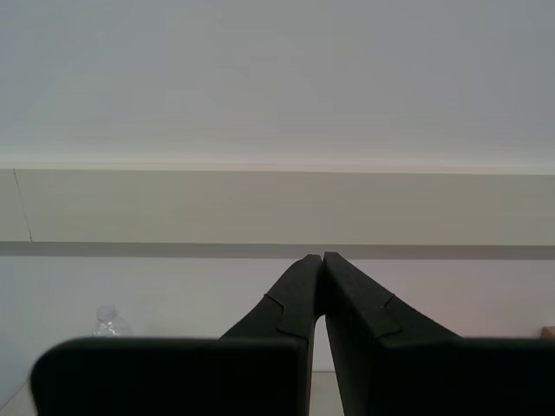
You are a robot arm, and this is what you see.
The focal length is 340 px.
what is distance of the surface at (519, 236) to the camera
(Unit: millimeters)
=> 509 mm.
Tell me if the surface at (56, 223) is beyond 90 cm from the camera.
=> No.
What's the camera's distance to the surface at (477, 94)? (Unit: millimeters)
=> 457 mm.
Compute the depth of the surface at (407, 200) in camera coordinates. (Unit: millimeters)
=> 486 mm.
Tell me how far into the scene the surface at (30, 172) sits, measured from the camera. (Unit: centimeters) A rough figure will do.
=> 47 cm.
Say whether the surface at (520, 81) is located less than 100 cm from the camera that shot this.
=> Yes.
